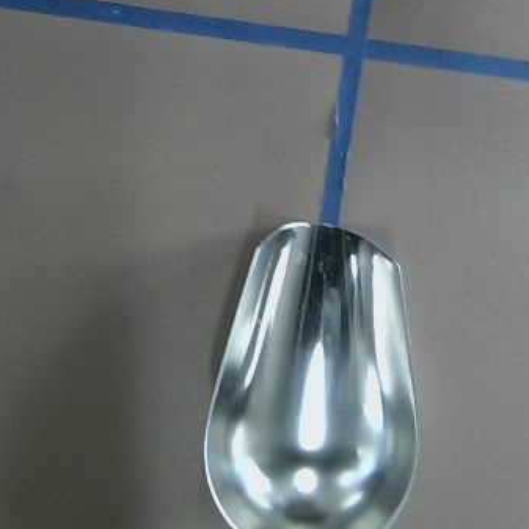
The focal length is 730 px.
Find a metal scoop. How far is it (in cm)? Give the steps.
Position in the image: (313, 437)
Endpoints: (215, 388), (413, 388)
Size in pixels = 413 - 215 = 198 px
Actual size ≈ 9.4 cm
Depth = focal length · actual size / size in pixels = 730 · 9.4 / 198 = 34.7 cm
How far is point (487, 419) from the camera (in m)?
0.367
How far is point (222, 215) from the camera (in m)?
0.358
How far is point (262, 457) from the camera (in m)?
0.330
